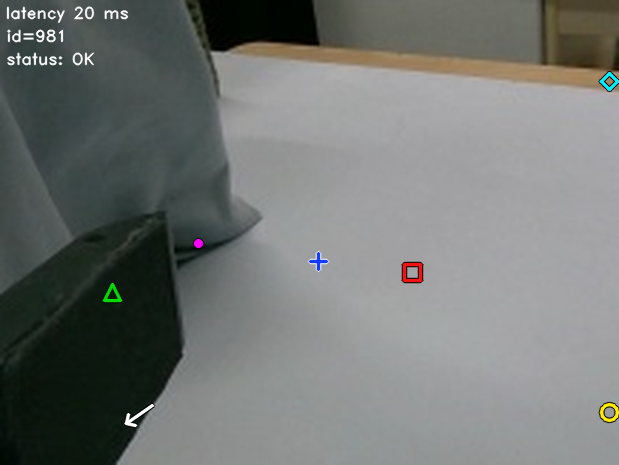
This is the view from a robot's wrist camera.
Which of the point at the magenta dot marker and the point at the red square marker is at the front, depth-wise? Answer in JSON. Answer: {"answer": "point at the red square marker"}
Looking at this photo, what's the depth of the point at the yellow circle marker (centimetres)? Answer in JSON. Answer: {"answer_cm": 20.3}
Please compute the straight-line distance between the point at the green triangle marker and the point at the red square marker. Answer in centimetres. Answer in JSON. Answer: {"answer_cm": 22.8}
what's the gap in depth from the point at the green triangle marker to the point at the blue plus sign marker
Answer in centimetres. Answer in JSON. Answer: {"answer_cm": 24.1}
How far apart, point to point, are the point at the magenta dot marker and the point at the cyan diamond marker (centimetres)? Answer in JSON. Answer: {"answer_cm": 36.6}
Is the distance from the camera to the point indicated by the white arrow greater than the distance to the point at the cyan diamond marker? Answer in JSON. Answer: {"answer": false}
